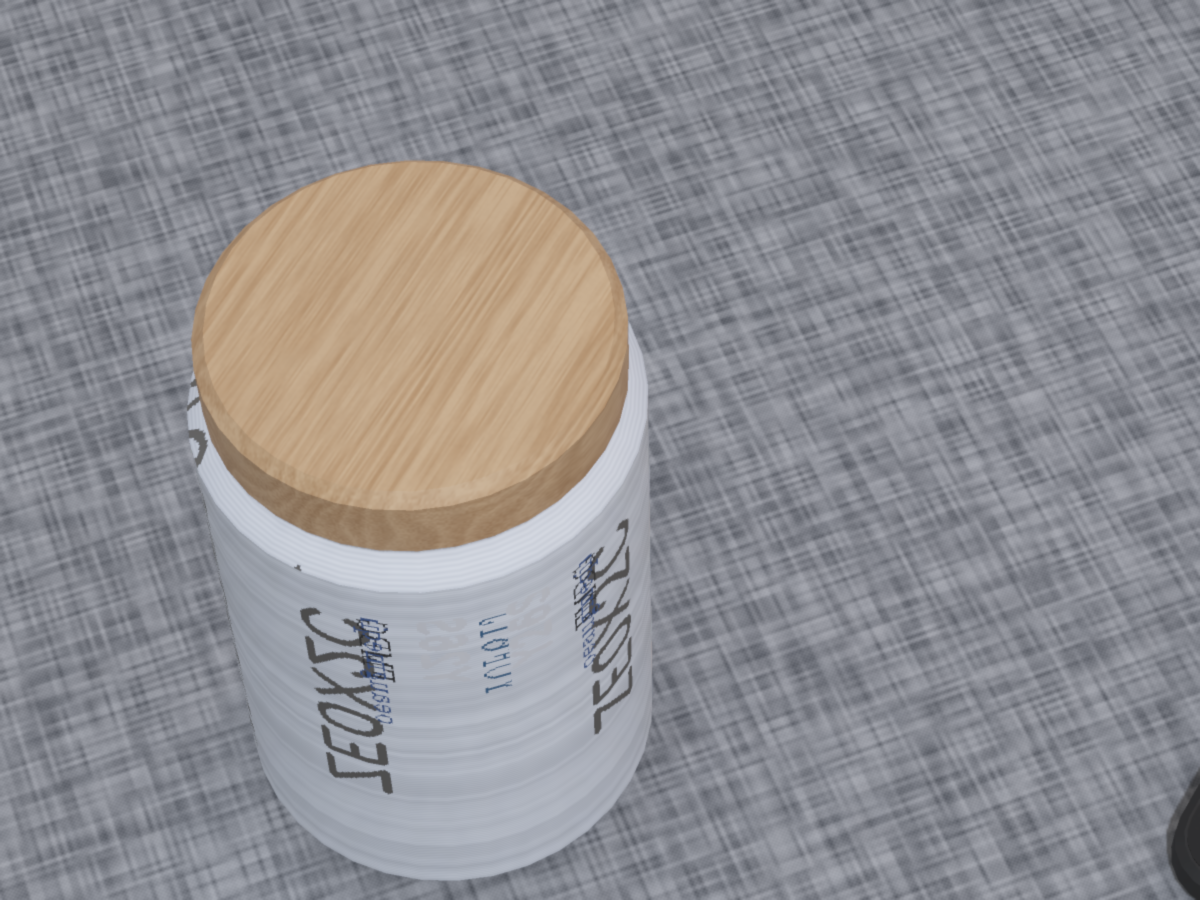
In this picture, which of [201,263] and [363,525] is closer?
[363,525]

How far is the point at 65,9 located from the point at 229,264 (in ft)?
0.694

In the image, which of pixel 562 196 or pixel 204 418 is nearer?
pixel 204 418

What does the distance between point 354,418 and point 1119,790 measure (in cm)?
17.5

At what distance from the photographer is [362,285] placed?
494mm

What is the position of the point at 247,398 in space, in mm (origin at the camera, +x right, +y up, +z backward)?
(-53, 8, -482)

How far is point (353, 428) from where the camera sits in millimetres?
479

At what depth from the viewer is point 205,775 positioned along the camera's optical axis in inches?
22.95

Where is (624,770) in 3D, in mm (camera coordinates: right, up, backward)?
(4, -56, -567)

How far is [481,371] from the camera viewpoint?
0.484 meters

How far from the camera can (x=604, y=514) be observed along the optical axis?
0.495 m

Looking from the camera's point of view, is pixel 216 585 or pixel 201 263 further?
pixel 201 263

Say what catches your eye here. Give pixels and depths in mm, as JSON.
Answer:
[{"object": "jar", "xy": [430, 513], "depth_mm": 474}]

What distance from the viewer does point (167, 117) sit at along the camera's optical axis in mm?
672

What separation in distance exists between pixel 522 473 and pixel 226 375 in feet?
0.157

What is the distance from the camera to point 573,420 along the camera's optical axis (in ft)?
1.571

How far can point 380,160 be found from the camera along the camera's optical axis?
26.15 inches

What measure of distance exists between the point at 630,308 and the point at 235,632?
13.8cm
